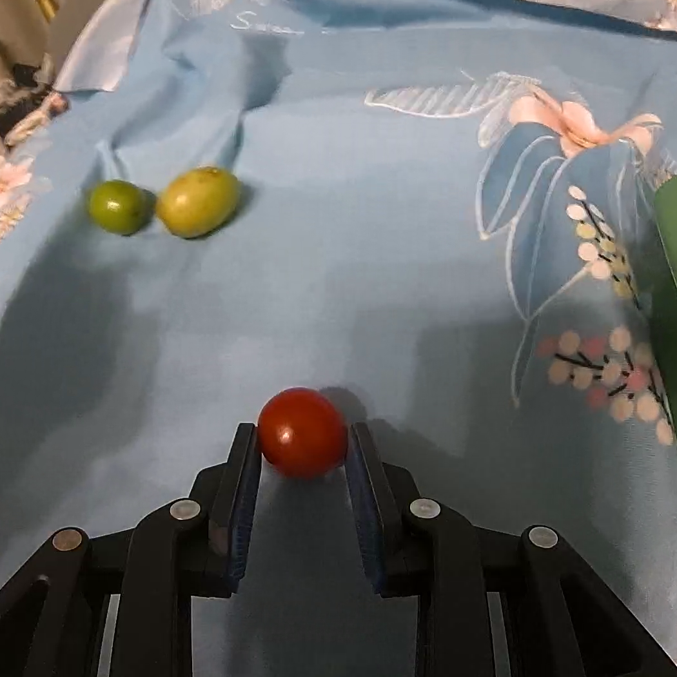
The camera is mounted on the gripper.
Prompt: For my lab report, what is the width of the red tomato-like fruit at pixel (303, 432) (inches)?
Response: 1.0

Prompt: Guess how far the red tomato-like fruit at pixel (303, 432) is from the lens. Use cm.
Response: 11.1

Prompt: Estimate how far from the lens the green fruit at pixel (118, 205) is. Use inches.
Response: 8.4

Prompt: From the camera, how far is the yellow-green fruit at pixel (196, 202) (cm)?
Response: 18.9

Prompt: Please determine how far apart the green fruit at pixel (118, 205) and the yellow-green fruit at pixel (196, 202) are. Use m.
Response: 0.062

